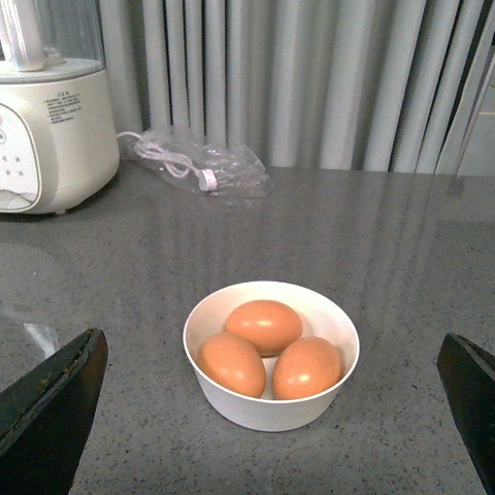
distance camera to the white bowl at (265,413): 0.244 m
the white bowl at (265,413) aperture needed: 0.114 m
